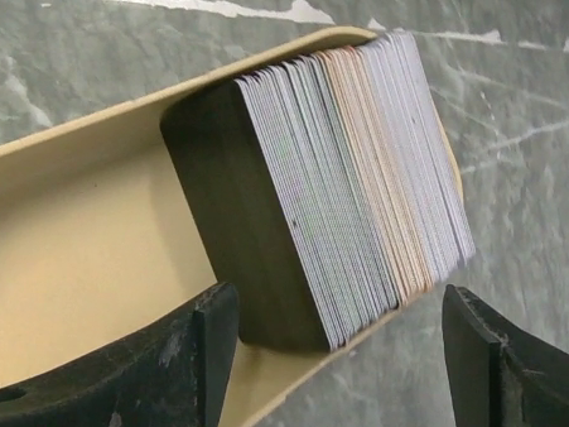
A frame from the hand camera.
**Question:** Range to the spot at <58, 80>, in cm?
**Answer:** Its depth is about 19.2 cm.

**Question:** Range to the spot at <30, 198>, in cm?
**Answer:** Its depth is about 18.1 cm.

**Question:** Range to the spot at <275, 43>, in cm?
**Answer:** Its depth is about 23.1 cm.

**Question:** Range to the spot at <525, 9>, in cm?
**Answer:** Its depth is about 30.9 cm.

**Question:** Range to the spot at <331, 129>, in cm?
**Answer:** Its depth is about 17.1 cm.

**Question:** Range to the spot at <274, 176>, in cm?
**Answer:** Its depth is about 16.1 cm.

